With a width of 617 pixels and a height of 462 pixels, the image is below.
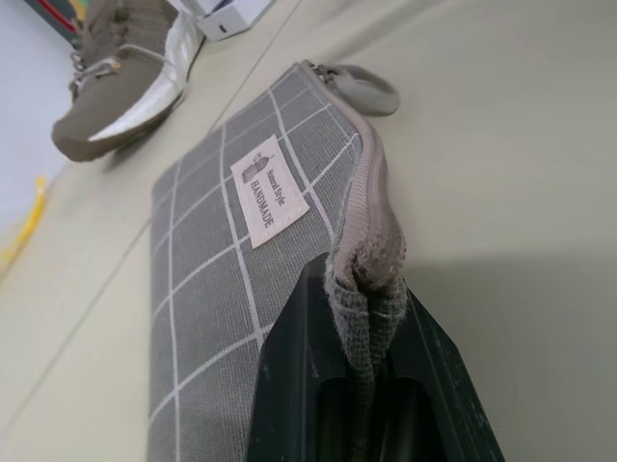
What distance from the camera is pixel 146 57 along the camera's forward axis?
0.374 m

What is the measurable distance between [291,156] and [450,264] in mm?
74

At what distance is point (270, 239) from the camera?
0.130 metres

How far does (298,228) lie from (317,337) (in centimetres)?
6.5

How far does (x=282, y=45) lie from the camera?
1.007 feet

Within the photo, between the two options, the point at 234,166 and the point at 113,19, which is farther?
the point at 113,19

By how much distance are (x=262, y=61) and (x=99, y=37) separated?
191mm

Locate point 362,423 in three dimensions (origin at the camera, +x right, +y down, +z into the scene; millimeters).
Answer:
(9, 32, 63)

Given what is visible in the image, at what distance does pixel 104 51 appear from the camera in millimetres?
376

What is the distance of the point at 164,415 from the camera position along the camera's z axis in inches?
4.91

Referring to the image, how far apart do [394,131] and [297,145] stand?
0.038 meters

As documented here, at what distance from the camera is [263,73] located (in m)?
0.295

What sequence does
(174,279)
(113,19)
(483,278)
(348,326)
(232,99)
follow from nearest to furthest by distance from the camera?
(348,326)
(483,278)
(174,279)
(232,99)
(113,19)

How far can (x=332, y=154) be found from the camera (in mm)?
132

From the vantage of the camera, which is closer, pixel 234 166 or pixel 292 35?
pixel 234 166

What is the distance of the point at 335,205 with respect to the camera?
116 mm

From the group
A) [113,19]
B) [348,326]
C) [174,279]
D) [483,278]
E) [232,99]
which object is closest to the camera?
[348,326]

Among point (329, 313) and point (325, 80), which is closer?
point (329, 313)

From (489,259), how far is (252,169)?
0.322 feet

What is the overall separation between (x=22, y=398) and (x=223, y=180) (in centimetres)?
17.4

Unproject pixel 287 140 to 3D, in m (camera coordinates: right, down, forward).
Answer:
(-0.008, -0.038, 0.156)

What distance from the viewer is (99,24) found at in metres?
0.376

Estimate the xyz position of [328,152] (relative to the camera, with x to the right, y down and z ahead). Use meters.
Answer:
(0.007, -0.028, 0.134)
